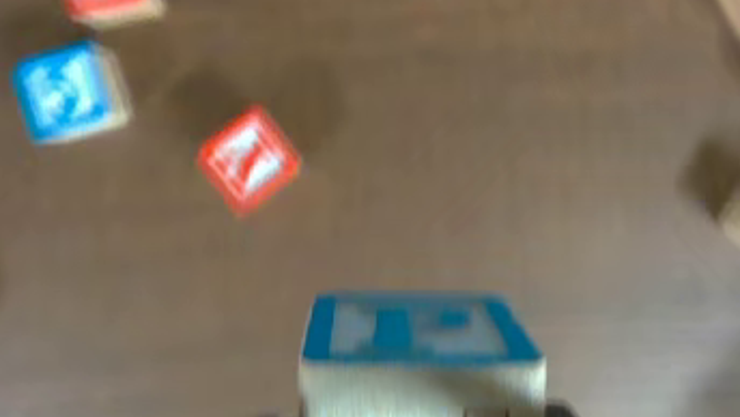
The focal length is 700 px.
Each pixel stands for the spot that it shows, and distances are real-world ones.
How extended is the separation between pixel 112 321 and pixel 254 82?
125mm

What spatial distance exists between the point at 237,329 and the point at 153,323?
0.123 feet

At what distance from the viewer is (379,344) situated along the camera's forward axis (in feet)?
0.287

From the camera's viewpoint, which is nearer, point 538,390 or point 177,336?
point 538,390

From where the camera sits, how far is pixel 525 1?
31.1 centimetres

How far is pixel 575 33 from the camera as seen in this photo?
1.025 ft

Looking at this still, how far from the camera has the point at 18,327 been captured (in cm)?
31.7

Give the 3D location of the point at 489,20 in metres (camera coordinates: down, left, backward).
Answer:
(-0.084, -0.054, -0.311)

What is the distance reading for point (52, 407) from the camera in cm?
32.1

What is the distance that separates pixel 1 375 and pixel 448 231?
0.695 ft

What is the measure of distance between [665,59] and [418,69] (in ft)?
0.375

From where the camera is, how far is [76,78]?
0.914 ft

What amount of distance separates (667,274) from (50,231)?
11.14 inches

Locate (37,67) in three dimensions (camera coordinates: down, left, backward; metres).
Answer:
(-0.055, 0.130, -0.278)

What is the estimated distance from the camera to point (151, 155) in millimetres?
312

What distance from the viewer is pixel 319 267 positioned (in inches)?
12.55

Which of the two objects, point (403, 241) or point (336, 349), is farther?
point (403, 241)

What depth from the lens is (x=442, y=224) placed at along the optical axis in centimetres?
31.9

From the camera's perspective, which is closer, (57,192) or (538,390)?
(538,390)

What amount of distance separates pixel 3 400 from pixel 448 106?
0.241 metres

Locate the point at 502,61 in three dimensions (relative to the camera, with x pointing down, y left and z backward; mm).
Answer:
(-66, -60, -313)
